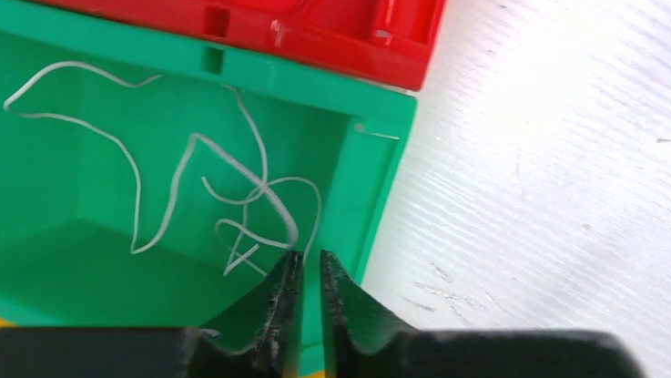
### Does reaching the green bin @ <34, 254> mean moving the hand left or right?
left

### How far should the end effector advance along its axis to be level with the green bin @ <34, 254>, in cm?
2.3 cm

